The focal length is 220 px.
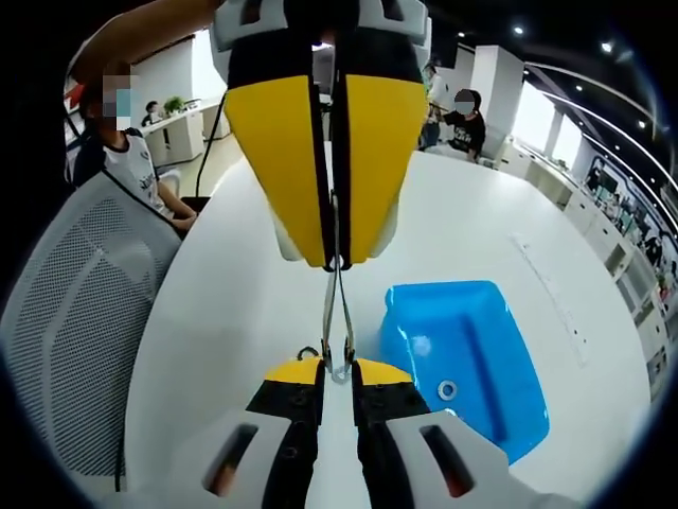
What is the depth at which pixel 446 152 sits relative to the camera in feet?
5.891

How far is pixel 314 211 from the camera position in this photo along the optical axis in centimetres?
5.1

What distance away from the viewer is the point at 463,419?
13.6 cm

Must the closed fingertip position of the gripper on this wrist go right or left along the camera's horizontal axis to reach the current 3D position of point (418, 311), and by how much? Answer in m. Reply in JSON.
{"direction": "right", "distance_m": 0.068}

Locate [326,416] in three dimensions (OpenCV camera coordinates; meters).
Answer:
(-0.011, 0.121, 0.143)

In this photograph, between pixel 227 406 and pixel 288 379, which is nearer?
pixel 288 379

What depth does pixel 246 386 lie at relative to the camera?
0.151m

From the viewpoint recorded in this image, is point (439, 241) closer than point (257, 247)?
No

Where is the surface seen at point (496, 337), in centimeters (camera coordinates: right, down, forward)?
(15.0, 7.5, 16.9)

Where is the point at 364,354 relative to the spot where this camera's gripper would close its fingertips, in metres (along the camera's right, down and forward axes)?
(0.017, 0.022, 0.059)

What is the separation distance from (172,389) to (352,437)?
0.159m

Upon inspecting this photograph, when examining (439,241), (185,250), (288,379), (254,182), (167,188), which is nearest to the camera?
(288,379)

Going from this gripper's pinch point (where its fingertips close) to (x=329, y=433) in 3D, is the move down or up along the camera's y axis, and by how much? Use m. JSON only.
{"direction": "down", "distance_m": 0.069}

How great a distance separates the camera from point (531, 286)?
259 millimetres

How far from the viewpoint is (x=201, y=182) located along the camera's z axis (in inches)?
77.55

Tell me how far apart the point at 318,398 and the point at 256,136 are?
0.089m

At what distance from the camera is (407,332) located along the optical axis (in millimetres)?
200

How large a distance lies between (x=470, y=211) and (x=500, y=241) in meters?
0.094

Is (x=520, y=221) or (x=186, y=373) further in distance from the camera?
(x=520, y=221)

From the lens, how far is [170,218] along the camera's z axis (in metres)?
0.630

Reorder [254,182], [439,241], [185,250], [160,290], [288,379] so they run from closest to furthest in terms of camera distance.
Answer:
[288,379], [160,290], [185,250], [439,241], [254,182]

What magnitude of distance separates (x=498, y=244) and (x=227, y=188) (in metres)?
0.514

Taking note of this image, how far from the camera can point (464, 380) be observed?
6.45 inches

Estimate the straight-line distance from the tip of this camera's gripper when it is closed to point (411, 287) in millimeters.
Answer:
82

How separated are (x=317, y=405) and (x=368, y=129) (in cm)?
9.0

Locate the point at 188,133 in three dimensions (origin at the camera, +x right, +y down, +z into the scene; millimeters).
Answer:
(-2135, -1768, 2216)

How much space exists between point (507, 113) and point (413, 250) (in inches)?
177.70
